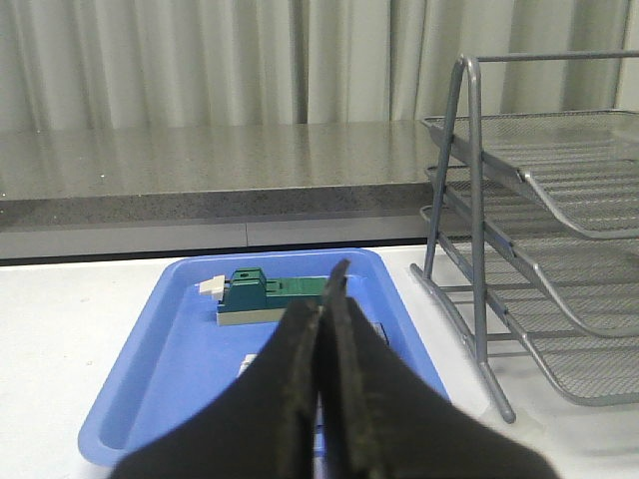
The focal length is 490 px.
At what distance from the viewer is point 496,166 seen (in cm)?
38.5

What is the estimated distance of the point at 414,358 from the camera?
0.412m

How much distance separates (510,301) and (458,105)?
0.722 feet

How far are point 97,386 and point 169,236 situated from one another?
0.934ft

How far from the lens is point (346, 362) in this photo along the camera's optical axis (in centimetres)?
8.6

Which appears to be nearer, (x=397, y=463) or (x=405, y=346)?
(x=397, y=463)

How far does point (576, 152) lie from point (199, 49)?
0.922m

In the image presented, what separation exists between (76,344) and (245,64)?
33.71 inches

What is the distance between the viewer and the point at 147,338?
45.7 cm

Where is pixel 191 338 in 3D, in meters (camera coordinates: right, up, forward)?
(-0.130, -0.122, 0.493)

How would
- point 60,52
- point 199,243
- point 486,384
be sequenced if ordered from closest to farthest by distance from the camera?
1. point 486,384
2. point 199,243
3. point 60,52

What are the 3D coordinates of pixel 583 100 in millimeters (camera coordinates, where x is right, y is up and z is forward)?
(684, 305, 1284)

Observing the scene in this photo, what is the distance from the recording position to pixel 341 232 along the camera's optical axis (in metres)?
0.708

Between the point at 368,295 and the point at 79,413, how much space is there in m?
0.308

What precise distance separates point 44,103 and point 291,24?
2.006 feet

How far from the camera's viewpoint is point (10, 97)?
1.160 m

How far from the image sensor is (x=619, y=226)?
0.352 m

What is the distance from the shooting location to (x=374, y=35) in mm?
1175

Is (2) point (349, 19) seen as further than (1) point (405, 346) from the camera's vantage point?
Yes

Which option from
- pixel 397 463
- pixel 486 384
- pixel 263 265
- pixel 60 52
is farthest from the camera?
pixel 60 52

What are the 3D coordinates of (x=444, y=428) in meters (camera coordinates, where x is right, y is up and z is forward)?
(0.017, -0.029, 0.067)

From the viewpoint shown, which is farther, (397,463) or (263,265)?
(263,265)

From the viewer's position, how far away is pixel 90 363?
0.464 meters
